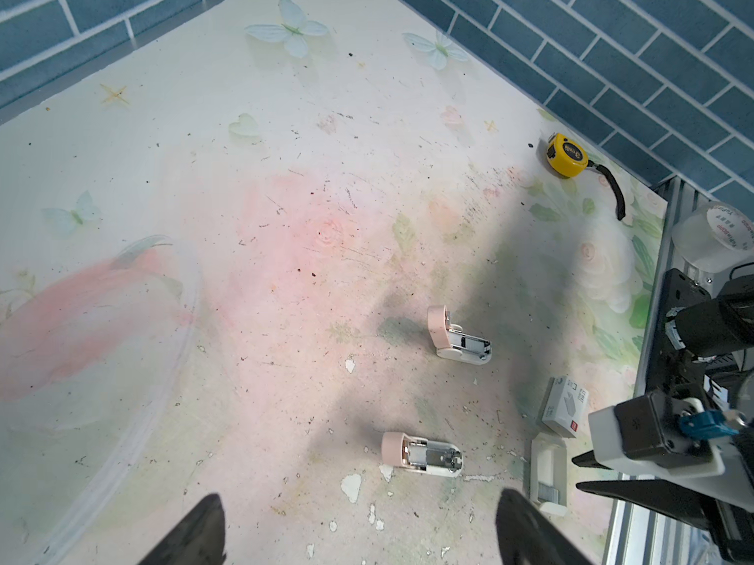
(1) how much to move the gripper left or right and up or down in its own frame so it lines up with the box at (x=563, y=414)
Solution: 22.0cm right; 16.2cm down
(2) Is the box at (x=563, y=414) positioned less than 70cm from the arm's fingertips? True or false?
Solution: true
